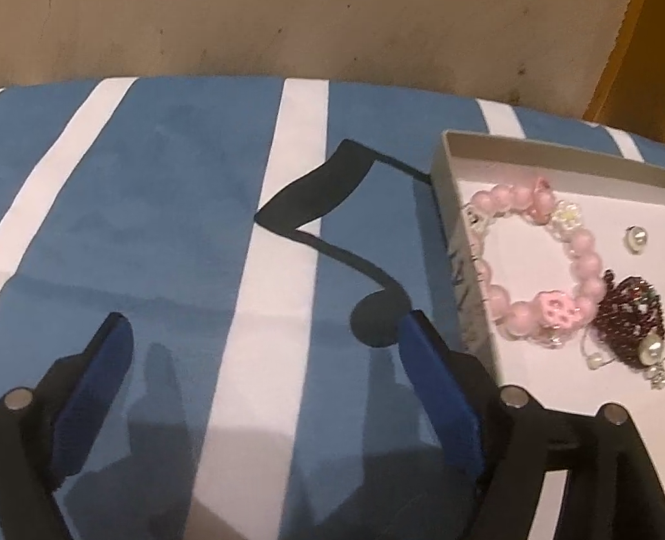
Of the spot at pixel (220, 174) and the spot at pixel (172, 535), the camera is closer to the spot at pixel (172, 535).
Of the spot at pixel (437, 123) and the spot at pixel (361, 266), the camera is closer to the spot at pixel (361, 266).
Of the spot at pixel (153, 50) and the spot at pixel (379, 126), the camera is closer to the spot at pixel (379, 126).
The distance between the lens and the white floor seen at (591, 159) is 18.3 centimetres.
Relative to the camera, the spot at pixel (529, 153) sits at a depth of 18.0 centimetres.
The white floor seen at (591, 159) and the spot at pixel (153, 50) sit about 31.5 centimetres from each other.
